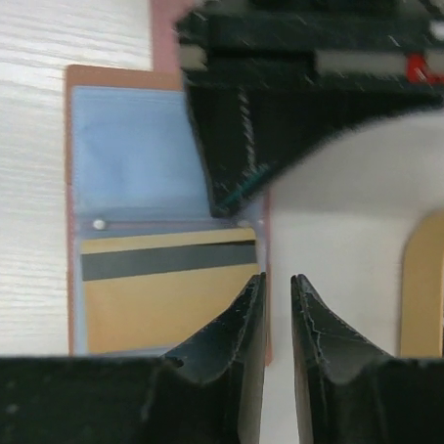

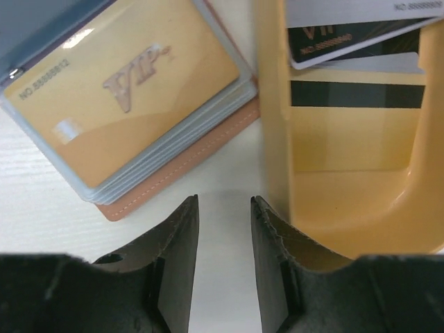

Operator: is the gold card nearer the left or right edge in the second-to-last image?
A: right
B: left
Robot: B
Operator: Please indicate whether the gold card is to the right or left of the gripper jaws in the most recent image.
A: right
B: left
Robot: B
